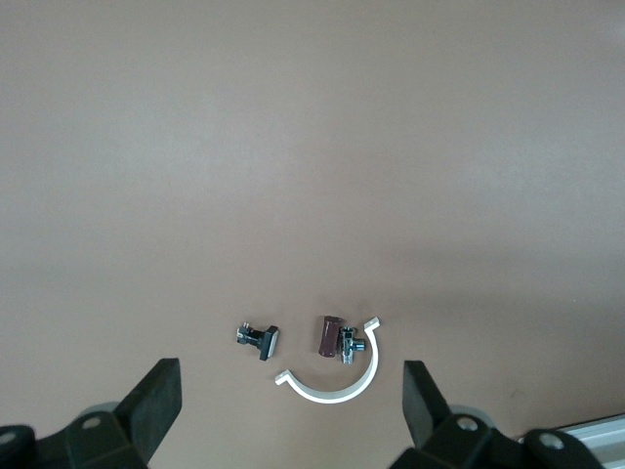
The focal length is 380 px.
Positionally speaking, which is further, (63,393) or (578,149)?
(63,393)

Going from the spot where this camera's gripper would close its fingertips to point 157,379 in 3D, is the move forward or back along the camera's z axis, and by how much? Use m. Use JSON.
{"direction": "back", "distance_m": 0.031}

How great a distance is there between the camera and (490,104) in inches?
22.96

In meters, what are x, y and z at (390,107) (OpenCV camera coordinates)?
(0.116, -0.204, 0.588)

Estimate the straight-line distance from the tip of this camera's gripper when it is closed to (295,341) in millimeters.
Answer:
486

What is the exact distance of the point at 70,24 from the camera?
1.921 ft

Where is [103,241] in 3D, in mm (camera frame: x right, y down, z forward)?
(-353, 5, 625)

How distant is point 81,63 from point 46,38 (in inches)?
2.54

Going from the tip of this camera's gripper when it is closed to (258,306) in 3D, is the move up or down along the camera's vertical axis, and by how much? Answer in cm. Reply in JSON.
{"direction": "down", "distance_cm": 5.0}

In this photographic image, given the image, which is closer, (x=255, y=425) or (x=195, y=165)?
(x=195, y=165)

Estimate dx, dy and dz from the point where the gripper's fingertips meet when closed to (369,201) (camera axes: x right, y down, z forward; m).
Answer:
(0.097, -0.121, 0.442)

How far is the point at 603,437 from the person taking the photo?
24.21 inches

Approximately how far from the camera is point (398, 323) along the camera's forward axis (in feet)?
2.061

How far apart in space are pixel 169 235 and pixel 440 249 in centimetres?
44.4

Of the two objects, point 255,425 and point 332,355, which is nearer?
point 332,355

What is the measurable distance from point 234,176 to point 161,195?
125 mm

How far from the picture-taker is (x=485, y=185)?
59.8cm

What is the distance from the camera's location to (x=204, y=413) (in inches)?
25.85

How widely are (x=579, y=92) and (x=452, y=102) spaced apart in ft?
0.638

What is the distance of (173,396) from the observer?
146 millimetres

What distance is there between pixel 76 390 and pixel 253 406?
31.2 cm

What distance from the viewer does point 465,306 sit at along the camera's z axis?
0.622 metres

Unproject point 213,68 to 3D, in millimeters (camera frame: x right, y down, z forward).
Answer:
(-160, -265, 588)

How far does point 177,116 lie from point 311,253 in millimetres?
305

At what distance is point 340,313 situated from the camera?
2.063ft
